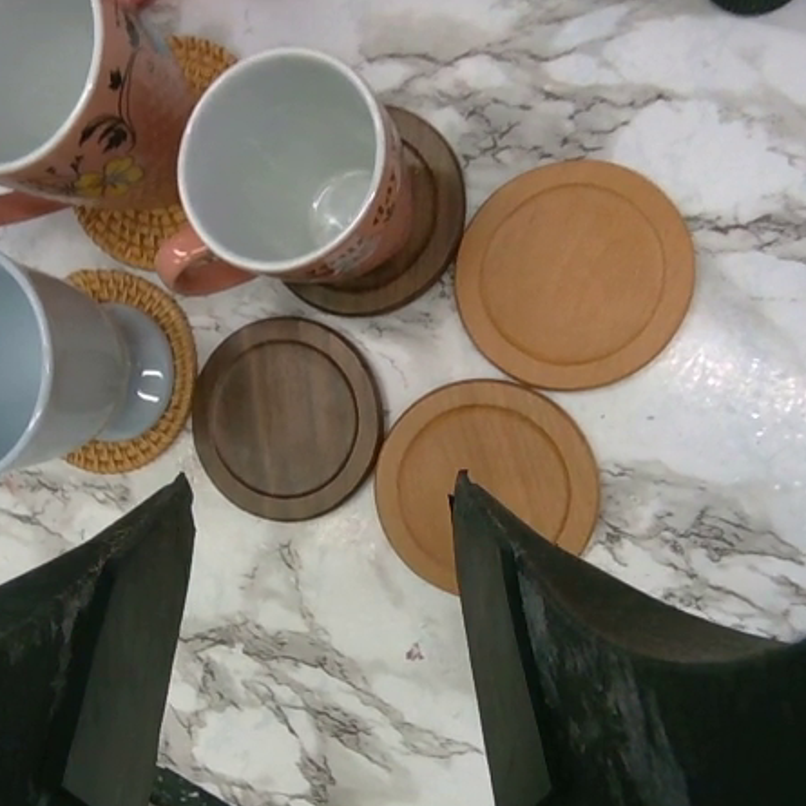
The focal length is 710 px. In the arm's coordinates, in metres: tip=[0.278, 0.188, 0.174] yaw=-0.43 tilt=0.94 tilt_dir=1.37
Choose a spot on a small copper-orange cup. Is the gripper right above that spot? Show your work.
Small copper-orange cup: pixel (292, 165)
Going straight down, the gripper lands at: (444, 463)
Error right in the image ≈ -0.050 m
Error up in the image ≈ 0.117 m
Image right, in the arm's axes = (cos(yaw), sin(yaw)) = (cos(-0.43), sin(-0.43)) = (0.909, -0.417)
Image up, in the arm's axes = (-sin(yaw), cos(yaw)) = (0.417, 0.909)
Move = error right · image right + error up · image up = -0.050 · (0.909, -0.417) + 0.117 · (0.417, 0.909) = (0.003, 0.127) m
Target = tip + move = (0.278, 0.188) + (0.003, 0.127) = (0.281, 0.315) m
Length of the move = √(0.003² + 0.127²) = 0.127 m
Lined up (within 0.02 m)? 0.127 ≥ 0.02, so no
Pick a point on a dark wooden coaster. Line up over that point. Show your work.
Dark wooden coaster: pixel (287, 410)
Going straight down, the gripper lands at: (444, 463)
Error right in the image ≈ -0.069 m
Error up in the image ≈ 0.023 m
Image right, in the arm's axes = (cos(yaw), sin(yaw)) = (cos(-0.43), sin(-0.43)) = (0.909, -0.417)
Image up, in the arm's axes = (-sin(yaw), cos(yaw)) = (0.417, 0.909)
Move = error right · image right + error up · image up = -0.069 · (0.909, -0.417) + 0.023 · (0.417, 0.909) = (-0.053, 0.050) m
Target = tip + move = (0.278, 0.188) + (-0.053, 0.050) = (0.225, 0.238) m
Length of the move = √((-0.053)² + 0.050²) = 0.073 m
Lined up before moving (within 0.02 m)? 0.073 ≥ 0.02, so no
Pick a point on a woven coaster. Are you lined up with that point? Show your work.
Woven coaster: pixel (111, 285)
Going straight down, the gripper lands at: (444, 463)
Error right in the image ≈ -0.157 m
Error up in the image ≈ 0.084 m
Image right, in the arm's axes = (cos(yaw), sin(yaw)) = (cos(-0.43), sin(-0.43)) = (0.909, -0.417)
Image up, in the arm's axes = (-sin(yaw), cos(yaw)) = (0.417, 0.909)
Move = error right · image right + error up · image up = -0.157 · (0.909, -0.417) + 0.084 · (0.417, 0.909) = (-0.108, 0.142) m
Target = tip + move = (0.278, 0.188) + (-0.108, 0.142) = (0.170, 0.330) m
Length of the move = √((-0.108)² + 0.142²) = 0.178 m
Lined up (within 0.02 m)? 0.178 ≥ 0.02, so no
